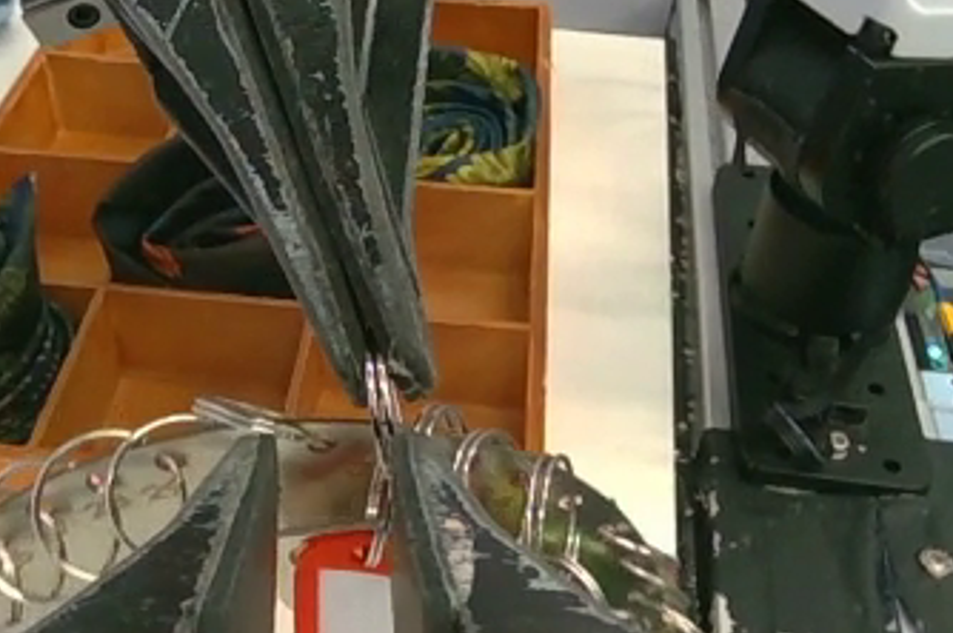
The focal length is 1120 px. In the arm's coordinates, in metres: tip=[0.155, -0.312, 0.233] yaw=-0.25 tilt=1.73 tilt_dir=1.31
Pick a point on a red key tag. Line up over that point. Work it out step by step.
Red key tag: at (326, 591)
Where the gripper would land: (332, 480)
Offset right in the picture ≈ -0.001 m
Offset up in the picture ≈ -0.008 m
Picture right, in the arm's axes = (cos(yaw), sin(yaw)) = (cos(-0.25), sin(-0.25)) = (0.969, -0.247)
Picture up, in the arm's axes = (-sin(yaw), cos(yaw)) = (0.247, 0.969)
Move = offset right * picture right + offset up * picture up = -0.001 * (0.969, -0.247) + (-0.008) * (0.247, 0.969) = (-0.003, -0.008) m
New position = tip + move = (0.155, -0.312) + (-0.003, -0.008) = (0.152, -0.320) m
Length of the move = sqrt((-0.003)^2 + (-0.008)^2) = 0.009 m
Lined up before the move (within 0.02 m)? 0.009 < 0.02, so yes
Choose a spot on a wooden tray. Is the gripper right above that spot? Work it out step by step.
Wooden tray: at (155, 349)
Where the gripper would land: (332, 480)
Offset right in the picture ≈ -0.082 m
Offset up in the picture ≈ 0.227 m
Picture right, in the arm's axes = (cos(yaw), sin(yaw)) = (cos(-0.25), sin(-0.25)) = (0.969, -0.247)
Picture up, in the arm's axes = (-sin(yaw), cos(yaw)) = (0.247, 0.969)
Move = offset right * picture right + offset up * picture up = -0.082 * (0.969, -0.247) + 0.227 * (0.247, 0.969) = (-0.023, 0.240) m
New position = tip + move = (0.155, -0.312) + (-0.023, 0.240) = (0.132, -0.072) m
Length of the move = sqrt((-0.023)^2 + 0.240^2) = 0.241 m
Lined up (within 0.02 m)? 0.241 >= 0.02, so no
